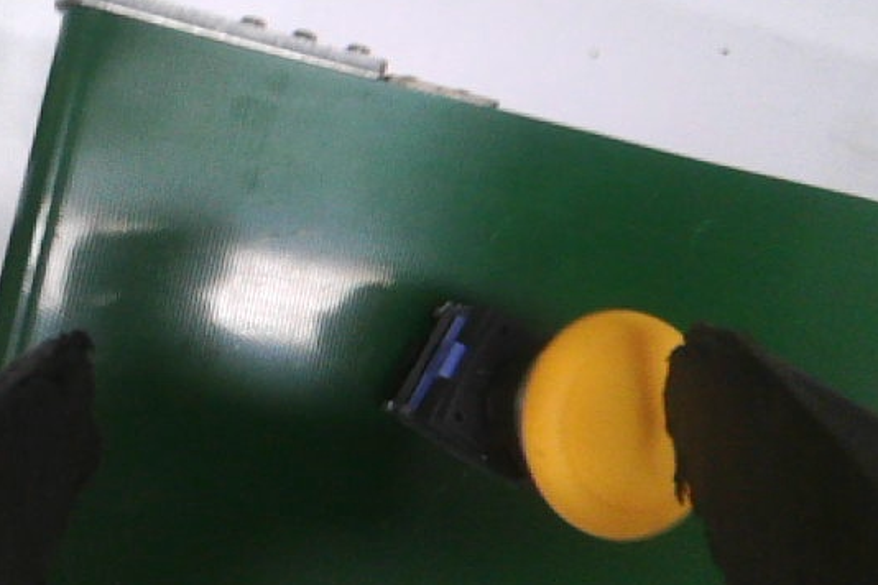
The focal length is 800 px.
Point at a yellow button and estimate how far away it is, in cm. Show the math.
Position in the image: (599, 446)
Edge pixels: (598, 313), (607, 538)
Size in pixels = sqrt((607 - 598)^2 + (538 - 313)^2) = 225 px
Actual size: about 3.8 cm
Distance from the camera = focal length * actual size / size in pixels = 800 * 3.8 / 225 = 13.5 cm
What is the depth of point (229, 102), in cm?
19.7
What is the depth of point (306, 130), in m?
0.20
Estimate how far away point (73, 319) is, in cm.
18.6
